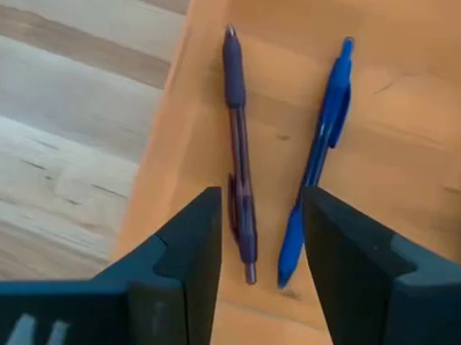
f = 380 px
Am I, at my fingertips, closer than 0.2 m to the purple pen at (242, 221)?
yep
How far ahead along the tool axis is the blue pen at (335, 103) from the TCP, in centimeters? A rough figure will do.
about 11 cm
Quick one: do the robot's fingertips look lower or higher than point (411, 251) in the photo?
higher
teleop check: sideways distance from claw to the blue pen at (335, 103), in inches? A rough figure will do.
2 in right
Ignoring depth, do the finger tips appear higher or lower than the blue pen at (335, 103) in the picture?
lower
